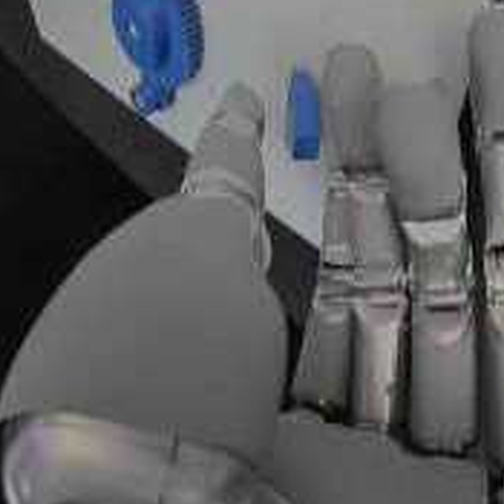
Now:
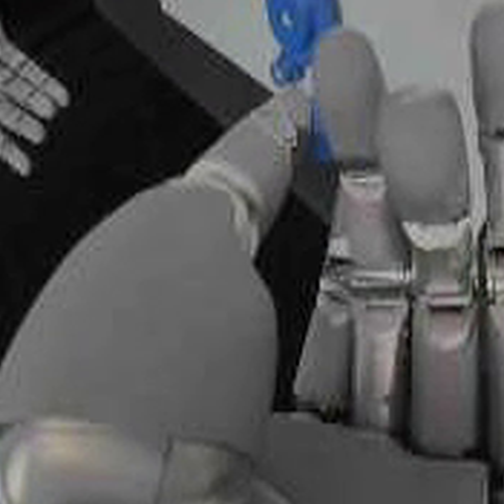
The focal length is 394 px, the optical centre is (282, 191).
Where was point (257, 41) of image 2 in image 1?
[117, 63]
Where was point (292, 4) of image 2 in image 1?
[137, 11]
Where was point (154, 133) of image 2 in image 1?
[67, 174]
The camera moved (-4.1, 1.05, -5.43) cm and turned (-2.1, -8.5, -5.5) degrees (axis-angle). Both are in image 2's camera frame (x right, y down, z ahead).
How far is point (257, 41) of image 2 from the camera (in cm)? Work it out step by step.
Same point in image 1: (117, 63)
Lens distortion: too large to triangulate
Estimated depth ≈ 30.8 cm
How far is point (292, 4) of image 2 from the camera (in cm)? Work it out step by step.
Same point in image 1: (137, 11)
Lens distortion: too large to triangulate
Estimated depth ≈ 22.7 cm
